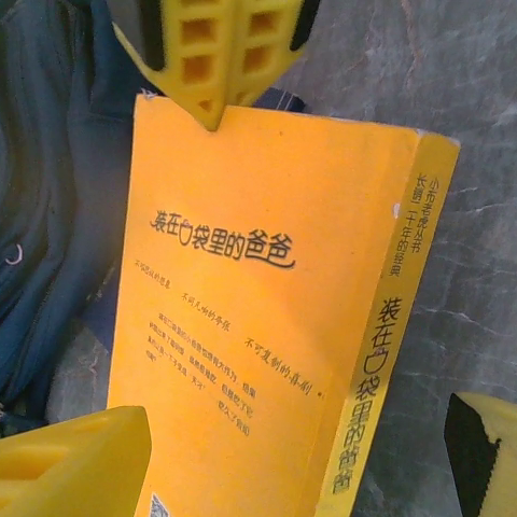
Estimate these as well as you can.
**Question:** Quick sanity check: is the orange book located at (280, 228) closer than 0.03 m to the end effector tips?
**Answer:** no

